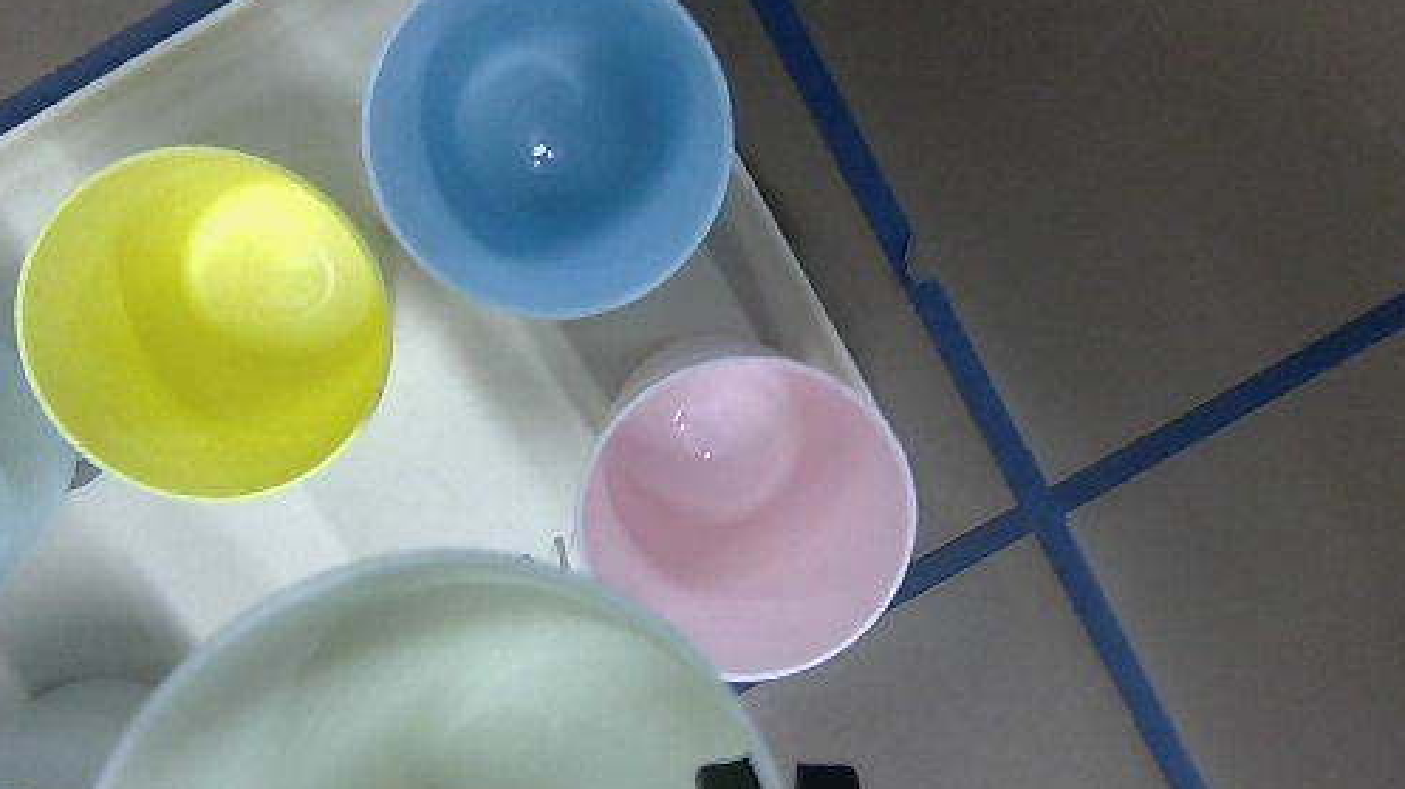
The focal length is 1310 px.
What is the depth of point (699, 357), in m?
0.298
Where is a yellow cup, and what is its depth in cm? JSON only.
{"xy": [204, 323], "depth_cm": 34.9}
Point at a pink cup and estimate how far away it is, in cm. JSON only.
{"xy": [747, 513], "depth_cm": 36.3}
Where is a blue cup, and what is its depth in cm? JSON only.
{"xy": [544, 128], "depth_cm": 35.0}
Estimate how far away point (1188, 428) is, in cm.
38.9
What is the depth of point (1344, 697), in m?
0.411
